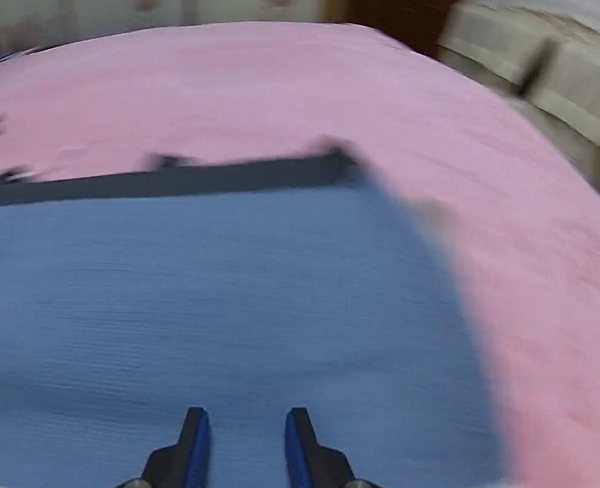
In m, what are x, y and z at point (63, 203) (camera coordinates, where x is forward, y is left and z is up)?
(0.191, 0.141, 0.031)

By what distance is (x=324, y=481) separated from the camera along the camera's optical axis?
0.074 metres

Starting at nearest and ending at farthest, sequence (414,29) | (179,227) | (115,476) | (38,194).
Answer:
(115,476) < (179,227) < (38,194) < (414,29)

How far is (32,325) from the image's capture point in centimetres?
12.3

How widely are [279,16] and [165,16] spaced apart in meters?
0.608

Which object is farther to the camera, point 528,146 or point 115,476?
point 528,146

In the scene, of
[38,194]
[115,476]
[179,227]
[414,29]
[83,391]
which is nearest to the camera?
[115,476]

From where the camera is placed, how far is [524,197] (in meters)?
0.284

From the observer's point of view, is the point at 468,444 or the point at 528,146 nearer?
the point at 468,444

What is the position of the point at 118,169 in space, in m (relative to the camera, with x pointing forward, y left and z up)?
(0.259, 0.137, 0.063)

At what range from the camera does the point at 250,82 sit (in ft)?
1.454

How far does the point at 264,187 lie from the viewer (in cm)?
21.4

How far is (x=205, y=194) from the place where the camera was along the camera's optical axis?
207 mm

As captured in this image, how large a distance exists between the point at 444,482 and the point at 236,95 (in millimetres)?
403

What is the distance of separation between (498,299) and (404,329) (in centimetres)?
8.0

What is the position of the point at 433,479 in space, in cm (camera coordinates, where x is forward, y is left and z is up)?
(9.8, -4.7, -7.4)

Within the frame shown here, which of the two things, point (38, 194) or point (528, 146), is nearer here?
point (38, 194)

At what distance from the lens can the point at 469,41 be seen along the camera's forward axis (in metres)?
1.347

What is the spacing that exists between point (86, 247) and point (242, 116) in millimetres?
224

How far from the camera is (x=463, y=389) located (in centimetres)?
12.5

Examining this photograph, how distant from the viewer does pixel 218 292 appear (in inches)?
5.87

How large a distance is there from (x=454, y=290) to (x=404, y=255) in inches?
1.16

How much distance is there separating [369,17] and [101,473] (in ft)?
9.466
